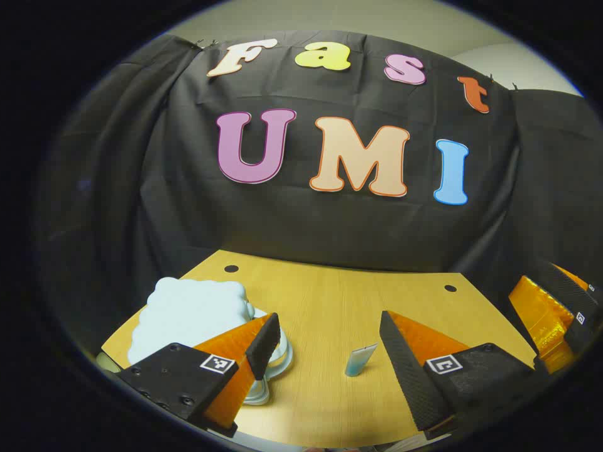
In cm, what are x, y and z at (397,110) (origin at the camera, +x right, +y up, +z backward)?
(31.8, 47.5, -54.2)

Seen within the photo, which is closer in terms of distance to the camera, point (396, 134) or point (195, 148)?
point (396, 134)

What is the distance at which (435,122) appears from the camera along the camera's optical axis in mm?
527

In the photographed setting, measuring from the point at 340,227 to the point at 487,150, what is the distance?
74.5 centimetres

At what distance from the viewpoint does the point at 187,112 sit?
2.028 feet

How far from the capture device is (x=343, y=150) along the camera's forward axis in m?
0.628

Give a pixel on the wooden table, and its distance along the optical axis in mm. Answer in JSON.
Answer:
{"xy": [332, 294], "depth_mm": 580}

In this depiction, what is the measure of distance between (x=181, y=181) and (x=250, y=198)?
35.7 centimetres

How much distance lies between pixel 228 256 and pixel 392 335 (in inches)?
30.62

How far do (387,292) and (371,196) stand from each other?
383 millimetres

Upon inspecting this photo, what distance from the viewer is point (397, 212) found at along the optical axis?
26.53 inches

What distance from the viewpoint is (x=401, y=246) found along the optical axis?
2.348 feet

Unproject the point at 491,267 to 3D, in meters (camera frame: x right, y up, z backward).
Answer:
(0.906, -0.232, -0.625)

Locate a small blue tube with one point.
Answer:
(361, 360)

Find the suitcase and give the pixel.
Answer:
(195, 314)

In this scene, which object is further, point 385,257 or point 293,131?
point 385,257

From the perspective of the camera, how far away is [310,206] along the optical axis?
72.3 cm

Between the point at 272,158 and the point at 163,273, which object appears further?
the point at 163,273

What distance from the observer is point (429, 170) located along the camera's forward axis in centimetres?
59.8

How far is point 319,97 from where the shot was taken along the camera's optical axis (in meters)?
0.565
